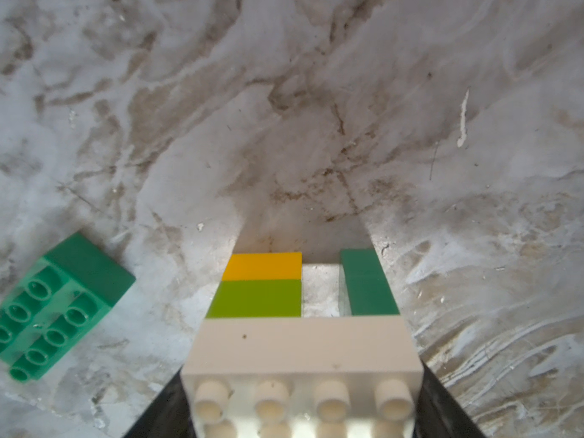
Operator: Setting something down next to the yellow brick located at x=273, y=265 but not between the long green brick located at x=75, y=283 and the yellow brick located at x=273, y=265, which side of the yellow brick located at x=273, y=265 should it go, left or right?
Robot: right
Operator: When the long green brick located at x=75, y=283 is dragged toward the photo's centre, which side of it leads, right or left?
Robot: right
